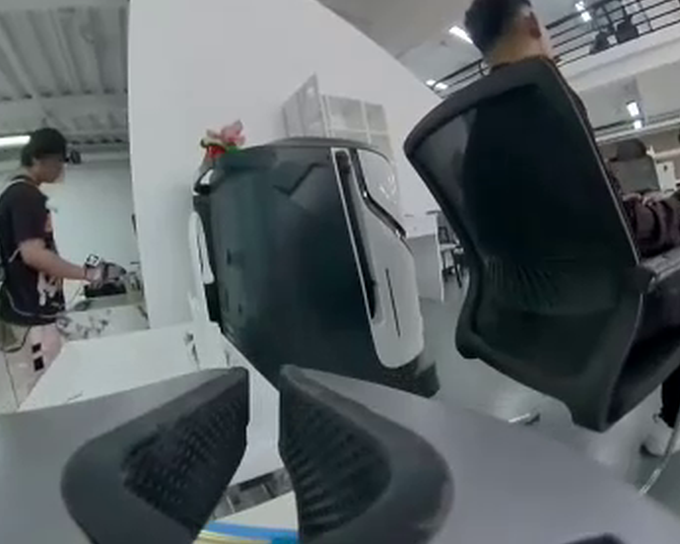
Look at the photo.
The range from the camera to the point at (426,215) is 2.85 metres.
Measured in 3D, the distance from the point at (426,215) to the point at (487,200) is 2.31 metres.
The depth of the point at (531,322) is 0.63 metres.
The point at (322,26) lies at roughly 2.59 metres from the camera.
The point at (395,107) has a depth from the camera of 3.21 metres.
